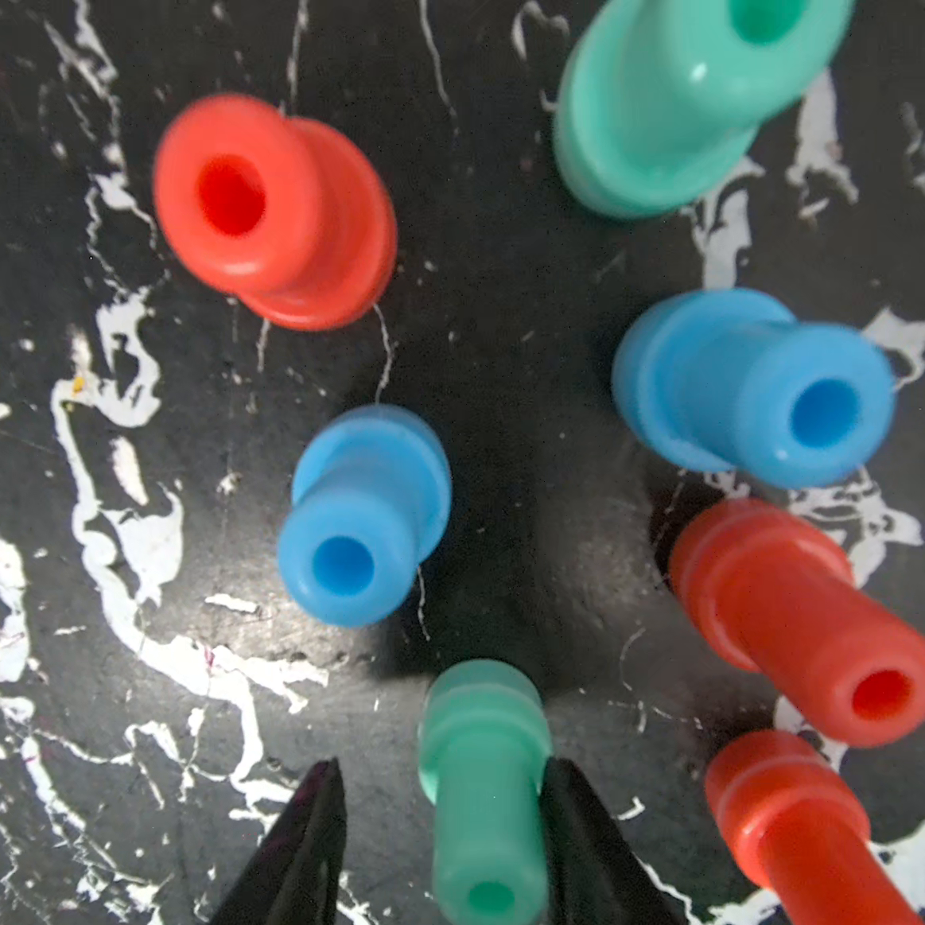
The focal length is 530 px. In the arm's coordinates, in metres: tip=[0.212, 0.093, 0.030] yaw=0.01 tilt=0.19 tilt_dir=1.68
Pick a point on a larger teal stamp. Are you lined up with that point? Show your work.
Larger teal stamp: at (682, 100)
Where the gripper would land: (451, 785)
Offset right in the picture ≈ 0.024 m
Offset up in the picture ≈ 0.096 m
Picture right, in the arm's axes = (cos(yaw), sin(yaw)) = (cos(0.01), sin(0.01)) = (1.000, 0.010)
Picture up, in the arm's axes = (-sin(yaw), cos(yaw)) = (-0.010, 1.000)
Move = offset right · picture right + offset up · picture up = 0.024 · (1.000, 0.010) + 0.096 · (-0.010, 1.000) = (0.023, 0.096) m
Goal = tip + move = (0.212, 0.093) + (0.023, 0.096) = (0.235, 0.189) m
Distance to move = √(0.023² + 0.096²) = 0.099 m
Lined up (within 0.02 m)? 0.099 ≥ 0.02, so no
